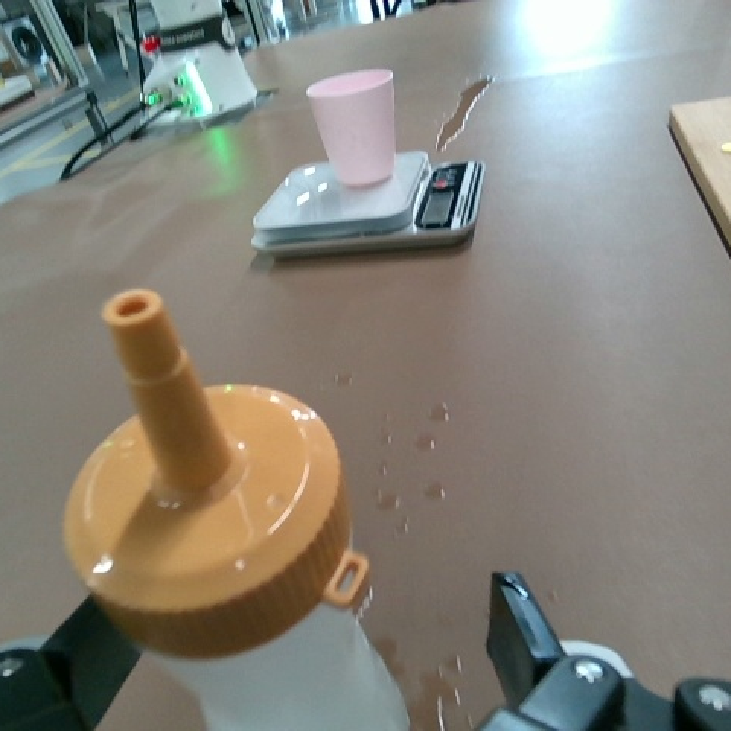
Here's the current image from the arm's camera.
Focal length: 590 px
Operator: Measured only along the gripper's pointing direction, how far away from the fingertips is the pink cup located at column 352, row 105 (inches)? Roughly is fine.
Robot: 14 in forward.
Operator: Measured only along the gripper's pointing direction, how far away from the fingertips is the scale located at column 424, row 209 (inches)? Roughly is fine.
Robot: 15 in forward.
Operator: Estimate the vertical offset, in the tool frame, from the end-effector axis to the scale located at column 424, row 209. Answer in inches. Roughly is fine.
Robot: Go 6 in up.
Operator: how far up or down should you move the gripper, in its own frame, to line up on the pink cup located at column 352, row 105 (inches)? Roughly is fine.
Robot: The gripper should go 9 in up.
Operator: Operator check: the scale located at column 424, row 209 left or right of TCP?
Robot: The scale located at column 424, row 209? right.
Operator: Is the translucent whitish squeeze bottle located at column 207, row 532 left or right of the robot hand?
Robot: Left, no doubt.
